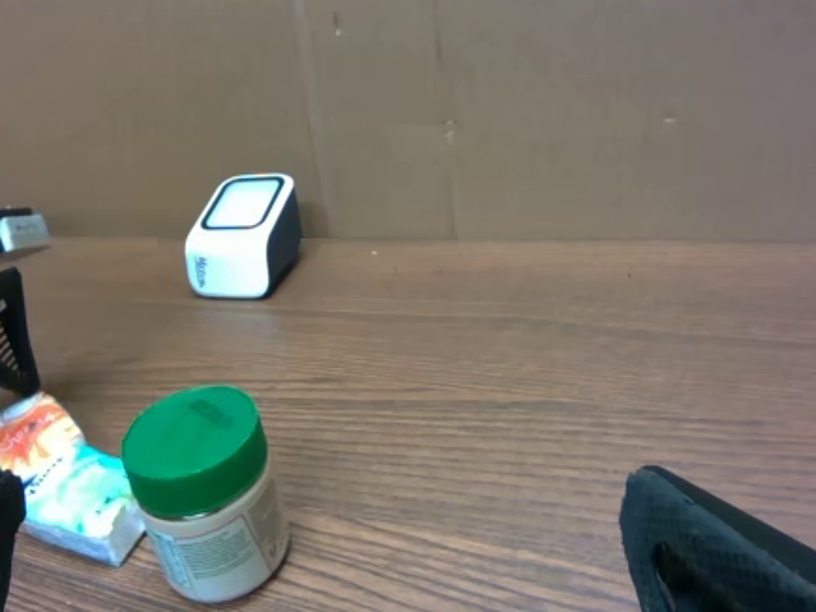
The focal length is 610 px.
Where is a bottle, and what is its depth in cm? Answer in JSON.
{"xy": [194, 445], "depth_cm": 27.4}
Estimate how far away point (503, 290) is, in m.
0.530
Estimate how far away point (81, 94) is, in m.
0.764
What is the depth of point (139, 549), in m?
0.331
